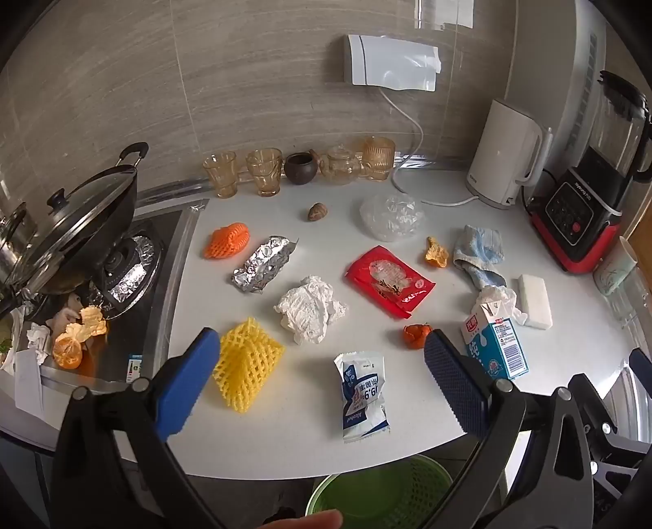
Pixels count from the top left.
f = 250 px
Q: I wonder if the white counter at column 428, row 402 is further away from the camera than the red wrapper at column 388, row 282. True or false?
A: false
Q: How far away does the crumpled tissue at column 309, row 311 sit from the point where this was shot?
A: 311 millimetres from the camera.
Q: Distance from the white-blue wipe packet at column 362, row 394 to the crumpled tissue at column 309, row 311?
A: Somewhere around 124 millimetres.
Q: Checking: how far is the teapot at column 341, row 166 from my camera right now?
A: The teapot at column 341, row 166 sits about 506 millimetres away.
Q: How distant is the white counter at column 428, row 402 from point column 255, row 271?
A: Close to 310 millimetres.
Q: What's the z-distance of point column 255, row 271 from the camera?
A: 383 millimetres or so.
